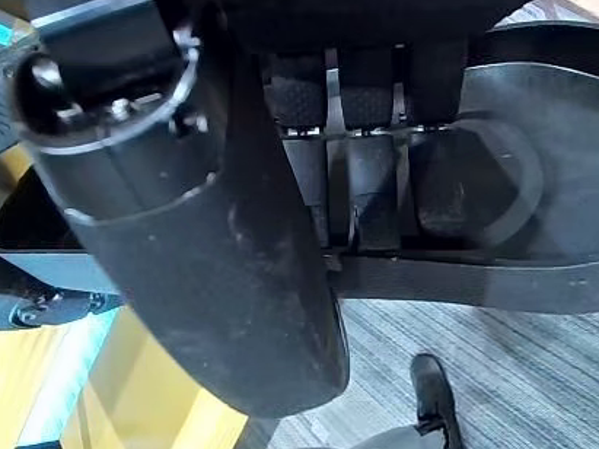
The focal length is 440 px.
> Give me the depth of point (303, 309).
about 75 mm
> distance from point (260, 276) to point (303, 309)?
about 13 mm
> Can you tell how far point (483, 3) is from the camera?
about 58 mm
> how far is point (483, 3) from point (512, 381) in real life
about 779 mm
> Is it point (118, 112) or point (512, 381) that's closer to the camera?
point (118, 112)
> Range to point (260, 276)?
about 67 mm
